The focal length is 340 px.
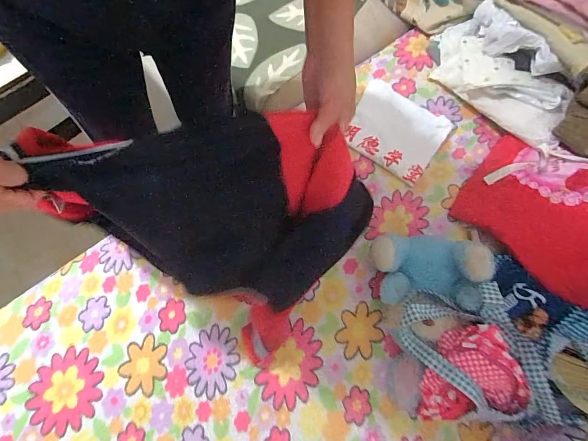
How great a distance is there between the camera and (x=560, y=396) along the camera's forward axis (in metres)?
0.592

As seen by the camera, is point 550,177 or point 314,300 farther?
point 550,177

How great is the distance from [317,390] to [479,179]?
0.576m

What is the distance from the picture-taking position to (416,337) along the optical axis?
608 mm

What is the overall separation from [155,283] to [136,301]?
4.8cm

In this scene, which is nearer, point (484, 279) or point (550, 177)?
point (484, 279)

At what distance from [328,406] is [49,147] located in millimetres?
603

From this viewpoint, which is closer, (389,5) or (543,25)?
(543,25)

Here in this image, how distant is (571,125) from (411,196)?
1.227 ft

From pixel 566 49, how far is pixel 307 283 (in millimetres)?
695

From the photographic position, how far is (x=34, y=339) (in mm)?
604

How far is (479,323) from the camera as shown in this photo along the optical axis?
0.610 meters

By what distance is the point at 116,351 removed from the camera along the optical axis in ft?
2.009

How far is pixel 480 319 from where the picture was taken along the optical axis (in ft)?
2.014

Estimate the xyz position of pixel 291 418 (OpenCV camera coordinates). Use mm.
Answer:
(-8, 352, 612)

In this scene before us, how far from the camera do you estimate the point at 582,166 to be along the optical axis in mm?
750

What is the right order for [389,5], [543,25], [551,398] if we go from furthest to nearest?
[389,5], [543,25], [551,398]

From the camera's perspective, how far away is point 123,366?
607 mm

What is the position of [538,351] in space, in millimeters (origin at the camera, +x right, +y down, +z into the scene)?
(405, 218, 612)

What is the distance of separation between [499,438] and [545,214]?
17.69 inches

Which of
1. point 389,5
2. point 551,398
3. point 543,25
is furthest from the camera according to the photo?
point 389,5

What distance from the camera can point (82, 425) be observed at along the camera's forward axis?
1.880ft

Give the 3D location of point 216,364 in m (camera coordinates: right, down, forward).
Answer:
(-0.148, 0.269, 0.624)
